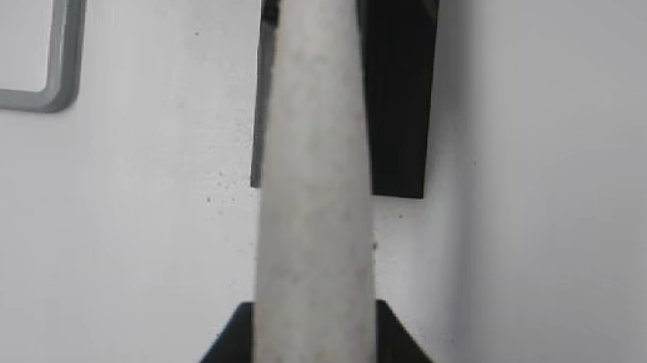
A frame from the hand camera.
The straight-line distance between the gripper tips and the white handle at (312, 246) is 0.04 metres.
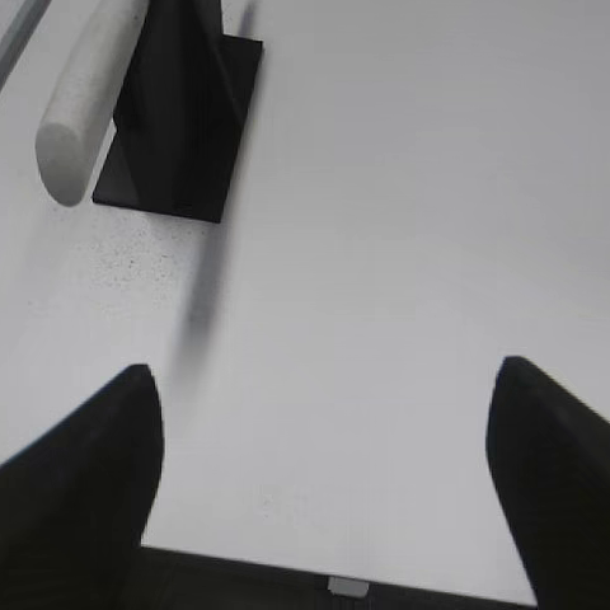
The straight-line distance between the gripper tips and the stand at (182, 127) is 0.29 metres.
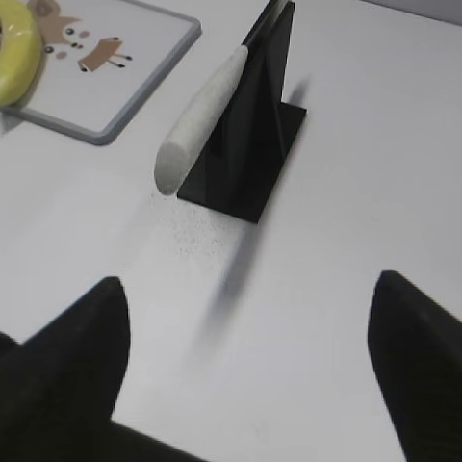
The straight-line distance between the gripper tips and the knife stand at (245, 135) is 0.28 metres.
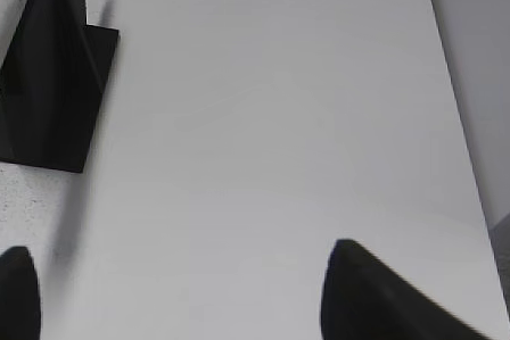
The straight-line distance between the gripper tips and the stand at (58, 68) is 0.31 metres.
